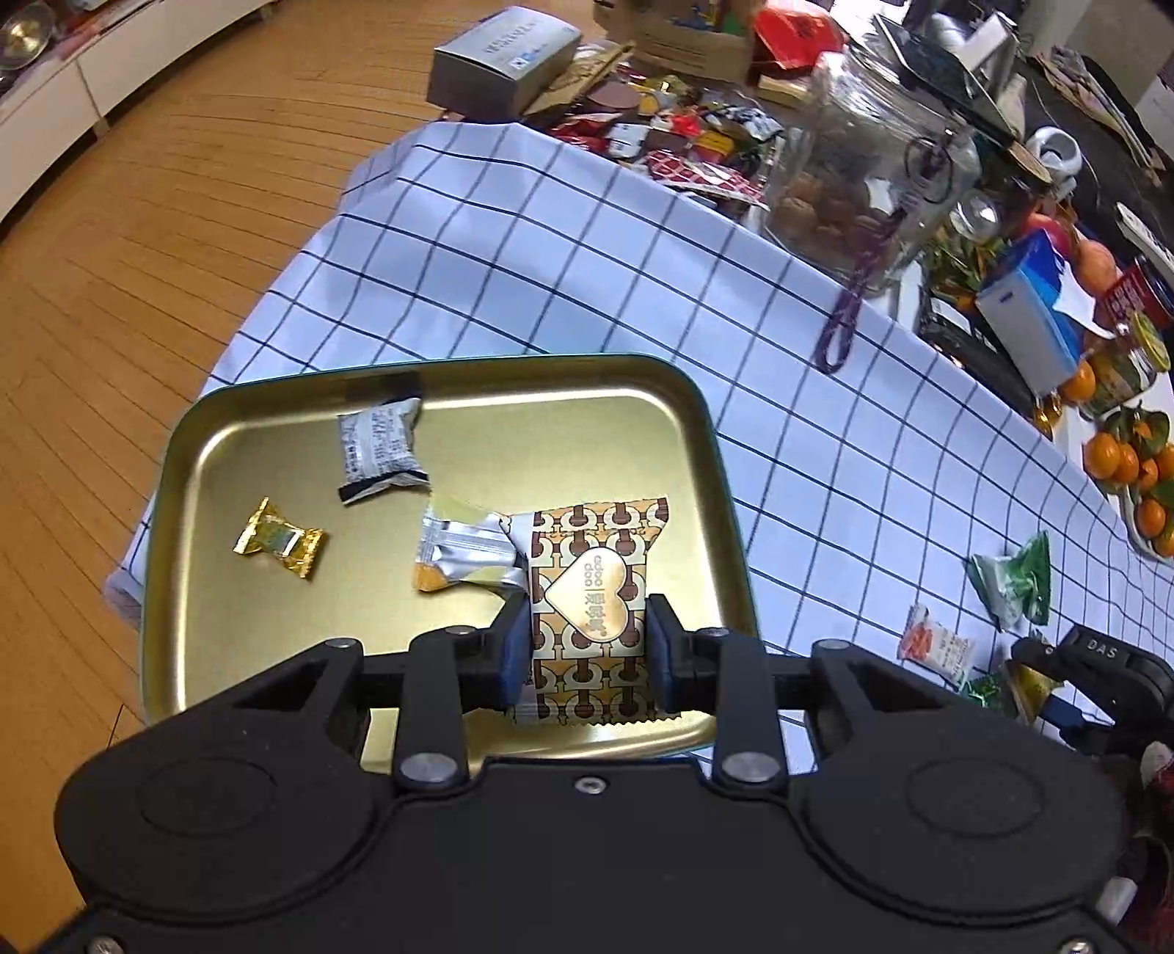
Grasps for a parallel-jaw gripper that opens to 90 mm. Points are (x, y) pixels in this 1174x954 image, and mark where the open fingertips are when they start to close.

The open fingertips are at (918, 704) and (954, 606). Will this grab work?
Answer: Yes

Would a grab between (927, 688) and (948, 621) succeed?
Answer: Yes

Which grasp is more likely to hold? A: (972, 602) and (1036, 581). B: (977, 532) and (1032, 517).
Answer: A

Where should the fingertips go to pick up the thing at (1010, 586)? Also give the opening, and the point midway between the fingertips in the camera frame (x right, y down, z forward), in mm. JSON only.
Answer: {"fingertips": [[979, 586], [1012, 528]], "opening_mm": 67, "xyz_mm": [284, 55, 305]}

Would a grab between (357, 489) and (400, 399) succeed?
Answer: No

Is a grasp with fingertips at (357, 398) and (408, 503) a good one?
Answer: No

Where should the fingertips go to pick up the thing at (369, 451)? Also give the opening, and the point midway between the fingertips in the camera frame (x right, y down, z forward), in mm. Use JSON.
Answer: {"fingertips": [[328, 465], [435, 444]], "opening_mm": 62, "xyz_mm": [-115, -13, 282]}

